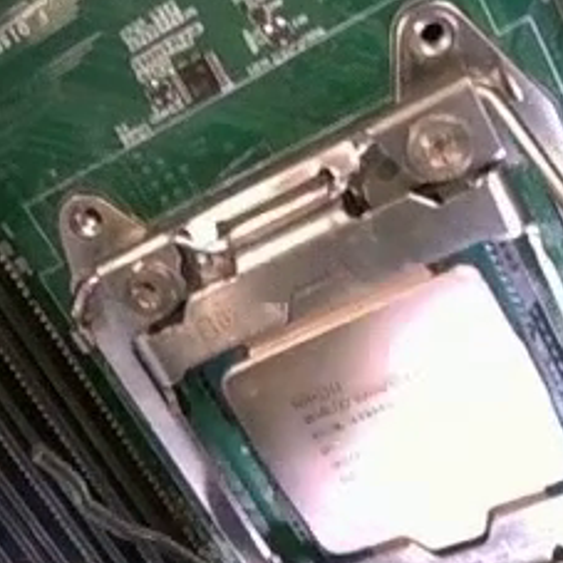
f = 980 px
Prompt: Measured from the cpu, is the metal load plate at (350, 199) up or down in the camera frame?
Response: up

Prompt: The cpu narrower than 3 in? Write 1 for yes and 0 for no.
Response: 1

